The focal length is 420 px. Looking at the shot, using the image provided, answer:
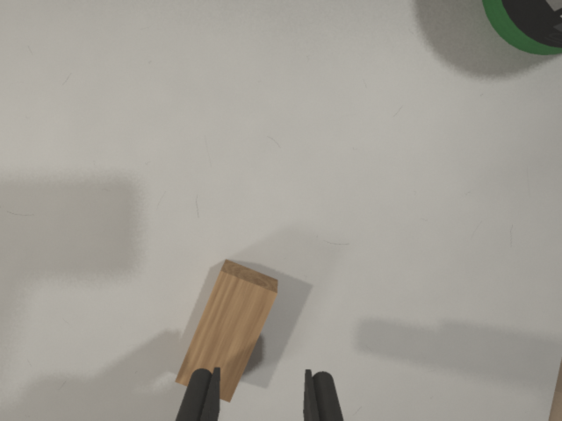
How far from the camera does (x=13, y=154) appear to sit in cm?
20.8

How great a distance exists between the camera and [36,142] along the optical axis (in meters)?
0.21

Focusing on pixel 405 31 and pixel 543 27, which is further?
pixel 405 31

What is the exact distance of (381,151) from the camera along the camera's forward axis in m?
0.21

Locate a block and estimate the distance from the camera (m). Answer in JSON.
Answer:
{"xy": [230, 325], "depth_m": 0.201}

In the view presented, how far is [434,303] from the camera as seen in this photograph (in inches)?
8.70

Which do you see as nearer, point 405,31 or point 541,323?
point 405,31

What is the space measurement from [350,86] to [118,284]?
0.16 metres

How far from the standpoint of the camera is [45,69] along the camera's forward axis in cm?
20.2

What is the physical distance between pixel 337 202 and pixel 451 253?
6.6 cm

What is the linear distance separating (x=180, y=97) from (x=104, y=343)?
0.14 m

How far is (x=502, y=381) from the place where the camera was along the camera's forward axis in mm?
228

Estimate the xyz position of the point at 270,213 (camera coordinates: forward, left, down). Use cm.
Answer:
(21.3, 0.5, 0.2)

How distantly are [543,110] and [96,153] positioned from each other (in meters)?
0.22

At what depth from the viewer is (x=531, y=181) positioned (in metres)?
0.21

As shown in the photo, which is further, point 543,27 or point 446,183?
point 446,183

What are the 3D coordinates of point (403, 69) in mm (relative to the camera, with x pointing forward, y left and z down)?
(202, -59, -68)

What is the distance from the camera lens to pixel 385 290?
0.22 m
